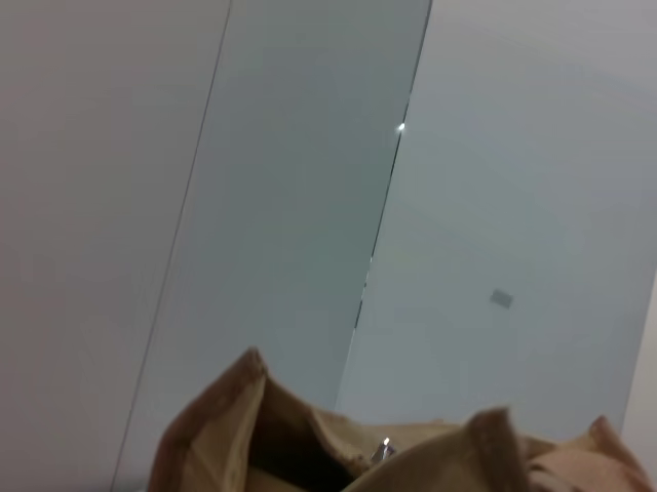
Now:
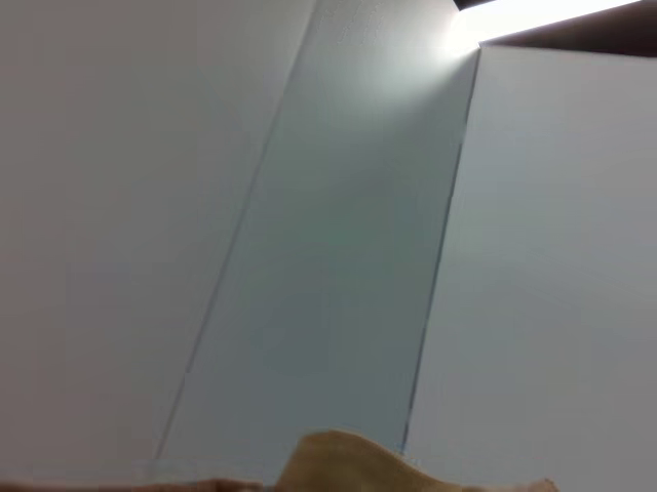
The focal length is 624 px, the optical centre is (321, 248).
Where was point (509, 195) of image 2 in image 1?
out of view
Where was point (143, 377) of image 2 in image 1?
[159, 147]
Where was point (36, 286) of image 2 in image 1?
[51, 57]
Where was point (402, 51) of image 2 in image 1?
out of view
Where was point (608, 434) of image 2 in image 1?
[569, 191]
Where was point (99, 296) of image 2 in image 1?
[111, 67]
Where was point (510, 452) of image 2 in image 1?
[479, 206]
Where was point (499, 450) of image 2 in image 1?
[469, 205]
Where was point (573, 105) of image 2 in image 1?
out of view
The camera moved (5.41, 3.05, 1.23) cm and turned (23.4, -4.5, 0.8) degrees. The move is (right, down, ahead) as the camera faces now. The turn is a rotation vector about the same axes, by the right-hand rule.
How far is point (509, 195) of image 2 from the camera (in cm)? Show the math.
Match in image 1: out of view, so can't triangulate
Estimated depth ≈ 102.6 cm
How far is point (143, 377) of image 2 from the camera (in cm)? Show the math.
Match in image 1: (159, 147)
Lens distortion: small
With the camera's turn undone = (159, 147) rotated by (-23.4, 4.5, -0.8) degrees = (209, 408)
Disparity in x = 209 - 143 = 66 px
Pixels from centre = 209 - 321 = -112 px
Depth = (focal length × move right - pixels from centre × move ahead) / disparity = (624 × 5.41 - (-112) × 1.23) / 66 = (3375.84 - (-137.76)) / 66 = 3513.6 / 66 = 53.2 cm
